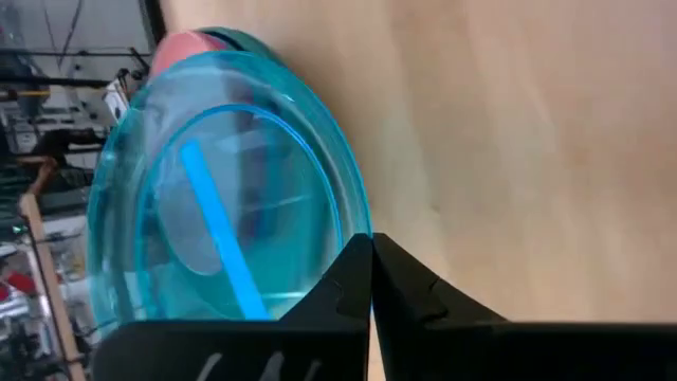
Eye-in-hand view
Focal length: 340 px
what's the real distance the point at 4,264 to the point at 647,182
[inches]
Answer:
~124.8 in.
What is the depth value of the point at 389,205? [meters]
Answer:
~0.250 m.
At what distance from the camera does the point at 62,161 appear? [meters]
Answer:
~2.955 m.
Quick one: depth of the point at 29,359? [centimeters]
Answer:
~215.7 cm.
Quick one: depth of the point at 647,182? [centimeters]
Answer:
~15.3 cm.
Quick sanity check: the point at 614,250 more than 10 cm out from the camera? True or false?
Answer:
True.
